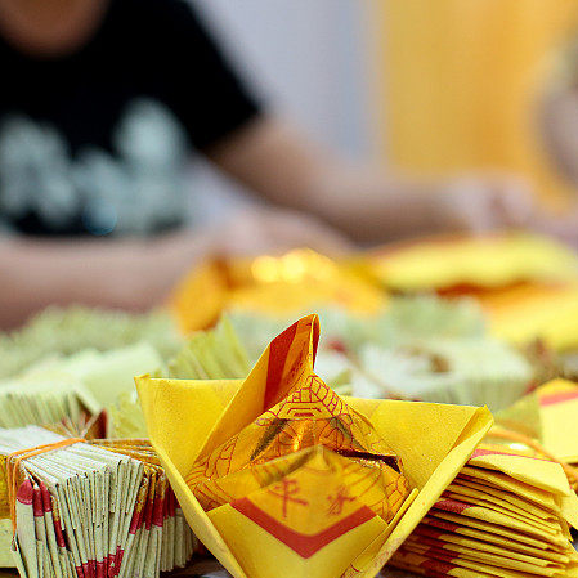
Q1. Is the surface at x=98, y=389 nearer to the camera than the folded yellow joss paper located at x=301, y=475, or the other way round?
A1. the folded yellow joss paper located at x=301, y=475

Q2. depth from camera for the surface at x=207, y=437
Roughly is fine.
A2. 50 centimeters

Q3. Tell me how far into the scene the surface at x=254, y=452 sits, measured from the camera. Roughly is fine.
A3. 49 centimeters

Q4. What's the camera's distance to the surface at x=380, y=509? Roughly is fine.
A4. 49 centimeters

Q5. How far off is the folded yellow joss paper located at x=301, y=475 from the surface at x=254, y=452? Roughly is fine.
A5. 3 centimeters

